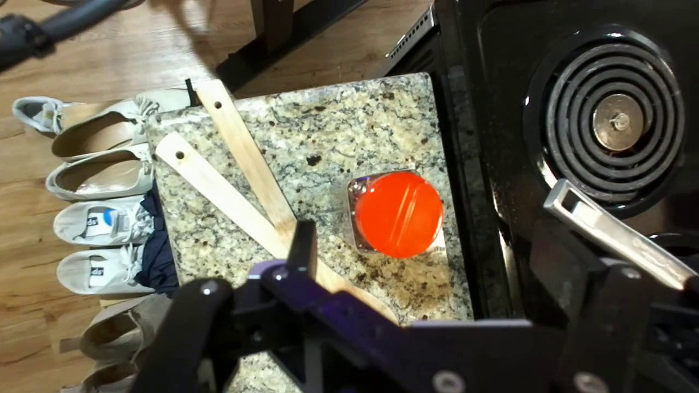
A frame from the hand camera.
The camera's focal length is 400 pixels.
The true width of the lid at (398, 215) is 54 mm.
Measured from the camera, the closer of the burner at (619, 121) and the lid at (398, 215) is the lid.
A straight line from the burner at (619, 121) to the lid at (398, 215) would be 263 mm long.
